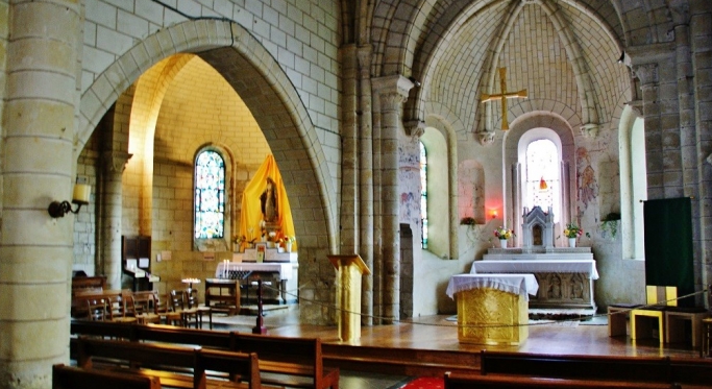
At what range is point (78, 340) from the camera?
5147 millimetres

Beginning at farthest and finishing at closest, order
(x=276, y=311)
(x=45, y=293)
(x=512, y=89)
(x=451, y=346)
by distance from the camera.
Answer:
(x=512, y=89), (x=276, y=311), (x=451, y=346), (x=45, y=293)

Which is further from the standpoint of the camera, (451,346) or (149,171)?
(149,171)

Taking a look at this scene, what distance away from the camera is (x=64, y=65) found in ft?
15.4

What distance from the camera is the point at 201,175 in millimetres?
15461

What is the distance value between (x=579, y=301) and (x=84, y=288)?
9.27 m

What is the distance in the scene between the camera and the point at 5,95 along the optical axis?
4.60 meters

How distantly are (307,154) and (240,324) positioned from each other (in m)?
3.05

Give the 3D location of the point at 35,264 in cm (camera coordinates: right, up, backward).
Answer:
(-216, -47, -449)

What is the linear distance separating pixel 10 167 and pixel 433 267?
33.8 feet

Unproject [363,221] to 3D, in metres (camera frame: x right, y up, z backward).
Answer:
(0.12, -0.44, -10.77)

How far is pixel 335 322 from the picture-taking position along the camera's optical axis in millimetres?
10284

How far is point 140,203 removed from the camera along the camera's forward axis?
45.8 feet

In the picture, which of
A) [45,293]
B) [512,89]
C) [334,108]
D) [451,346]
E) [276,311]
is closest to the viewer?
[45,293]

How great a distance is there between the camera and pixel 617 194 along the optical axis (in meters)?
13.8

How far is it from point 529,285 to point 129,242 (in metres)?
8.36

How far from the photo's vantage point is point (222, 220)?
51.0 feet

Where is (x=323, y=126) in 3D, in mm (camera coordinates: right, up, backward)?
(-506, 1061, -10399)

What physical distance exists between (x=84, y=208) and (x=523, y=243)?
29.4 ft

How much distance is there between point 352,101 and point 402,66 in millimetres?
1019

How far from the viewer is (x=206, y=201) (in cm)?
1549

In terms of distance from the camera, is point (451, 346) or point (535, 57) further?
point (535, 57)

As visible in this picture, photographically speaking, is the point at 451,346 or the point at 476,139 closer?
the point at 451,346
